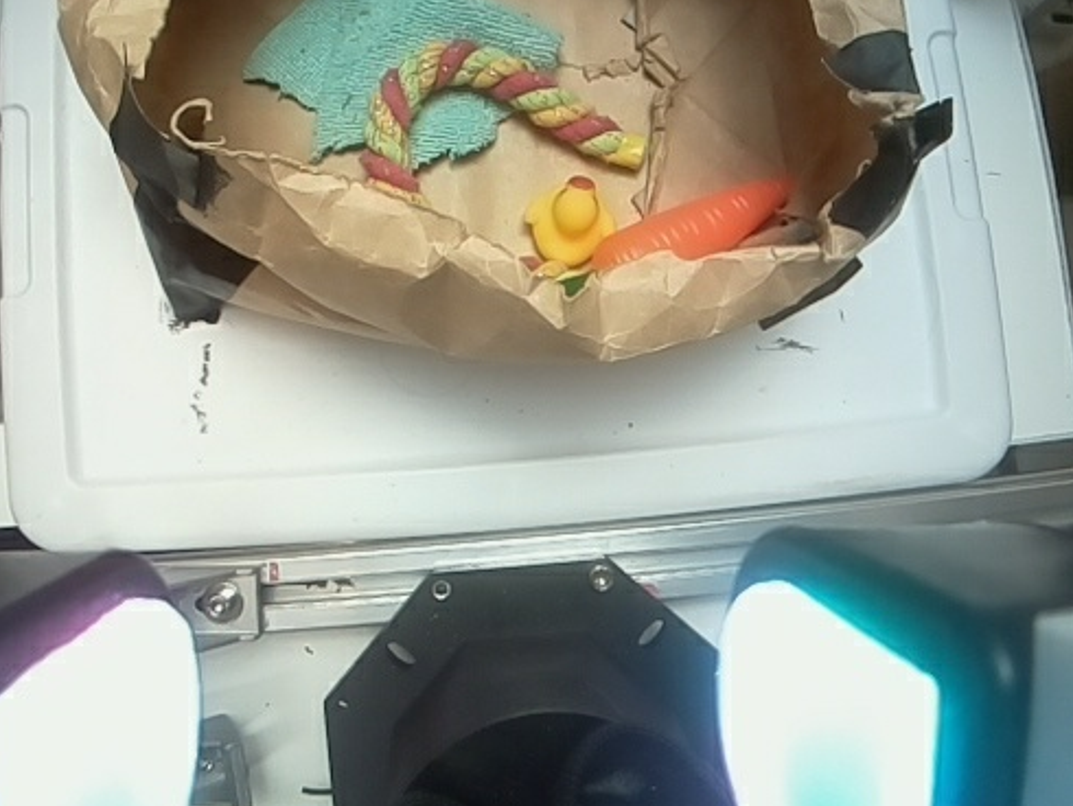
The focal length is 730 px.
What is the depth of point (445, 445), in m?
0.28
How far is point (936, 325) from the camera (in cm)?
28.6
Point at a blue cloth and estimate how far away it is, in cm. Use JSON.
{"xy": [393, 55], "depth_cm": 28.9}
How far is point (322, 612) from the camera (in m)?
0.28
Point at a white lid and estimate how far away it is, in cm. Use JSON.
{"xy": [489, 421], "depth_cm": 28.5}
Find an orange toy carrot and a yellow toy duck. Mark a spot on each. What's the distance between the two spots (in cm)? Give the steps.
Orange toy carrot: pixel (701, 222), depth ≈ 26.5 cm
Yellow toy duck: pixel (572, 222), depth ≈ 27.6 cm
Difference in the image plane ≈ 4.6 cm
Depth difference = 27.6 - 26.5 = 1.1 cm
Total distance = √(difference in the image plane² + depth difference²) = √(4.6² + 1.1²) = 4.7 cm
